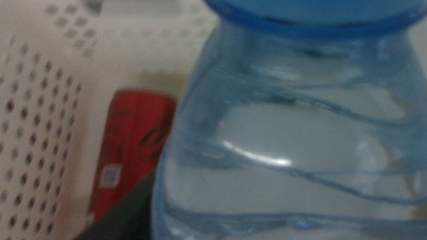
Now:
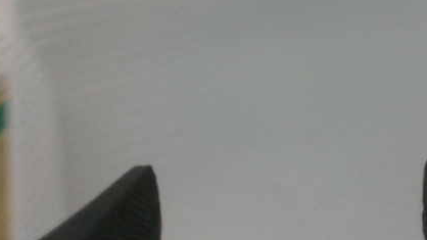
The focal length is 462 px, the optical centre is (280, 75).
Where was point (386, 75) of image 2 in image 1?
out of view
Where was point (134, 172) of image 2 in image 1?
on the gripper
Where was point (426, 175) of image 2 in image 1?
on the gripper
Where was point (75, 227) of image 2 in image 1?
on the gripper
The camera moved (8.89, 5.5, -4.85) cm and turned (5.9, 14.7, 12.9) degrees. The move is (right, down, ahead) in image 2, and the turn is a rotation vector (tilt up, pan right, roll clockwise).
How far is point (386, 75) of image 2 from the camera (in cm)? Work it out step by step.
Match in image 1: out of view, so can't triangulate
Depth ~ 51.2 cm
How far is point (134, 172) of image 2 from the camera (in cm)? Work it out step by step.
Match in image 1: it moves with the camera, so can't triangulate
Depth ~ 11.1 cm
